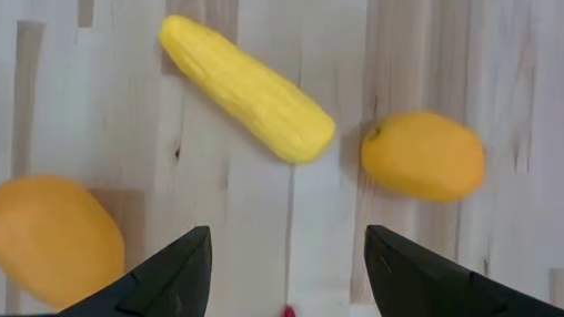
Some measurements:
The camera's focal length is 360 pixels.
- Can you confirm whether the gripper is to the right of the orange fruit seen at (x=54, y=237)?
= Yes.
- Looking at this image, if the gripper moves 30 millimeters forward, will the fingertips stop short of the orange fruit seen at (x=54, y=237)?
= Yes.
